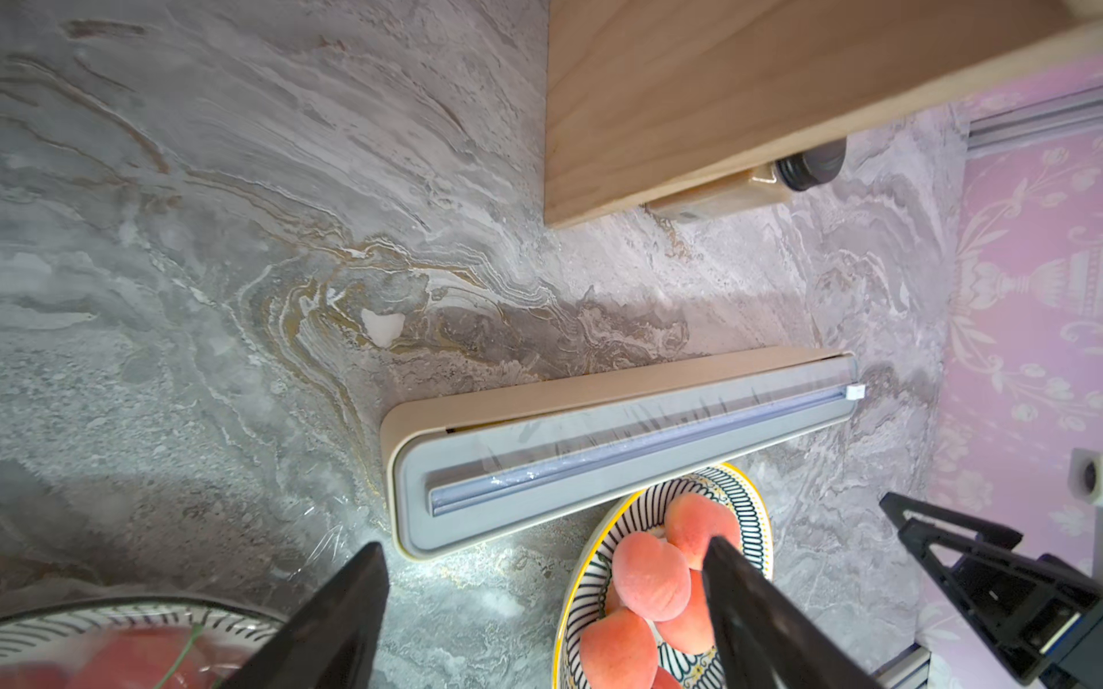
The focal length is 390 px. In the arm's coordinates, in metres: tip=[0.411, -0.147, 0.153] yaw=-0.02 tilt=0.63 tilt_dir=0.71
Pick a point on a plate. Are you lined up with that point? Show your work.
Plate: at (718, 482)
Going straight down, the gripper lands at: (460, 455)
Gap right in the image ~ 0.212 m
Gap up in the image ~ -0.068 m
Image right, in the arm's axes = (cos(yaw), sin(yaw)) = (cos(-0.02), sin(-0.02)) = (1.000, -0.020)
Image up, in the arm's axes = (-sin(yaw), cos(yaw)) = (0.020, 1.000)
Move = gap right * image right + gap up * image up = 0.212 * (1.000, -0.020) + (-0.068) * (0.020, 1.000) = (0.211, -0.072) m
Goal = tip + move = (0.411, -0.147) + (0.211, -0.072) = (0.622, -0.219) m
Distance to move = sqrt(0.211**2 + (-0.072)**2) = 0.223 m
Lined up (within 0.02 m)? 0.223 >= 0.02, so no
